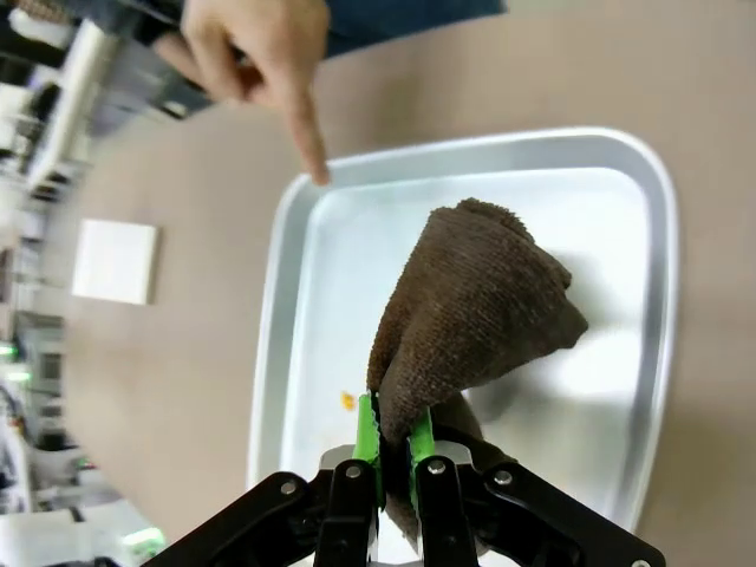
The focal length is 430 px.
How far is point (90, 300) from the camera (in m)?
0.686
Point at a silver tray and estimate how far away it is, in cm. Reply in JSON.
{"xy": [575, 414], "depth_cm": 23.1}
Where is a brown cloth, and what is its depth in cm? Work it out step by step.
Location: (478, 306)
Edge pixels: (379, 400), (536, 246)
Span in the image = sqrt((536 - 379)^2 + (400 - 246)^2) = 220 px
Real span: about 6.3 cm
Depth = focal length * real span / span in the image = 430 * 6.3 / 220 = 12.3 cm
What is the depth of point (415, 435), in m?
0.115
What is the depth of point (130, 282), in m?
0.518
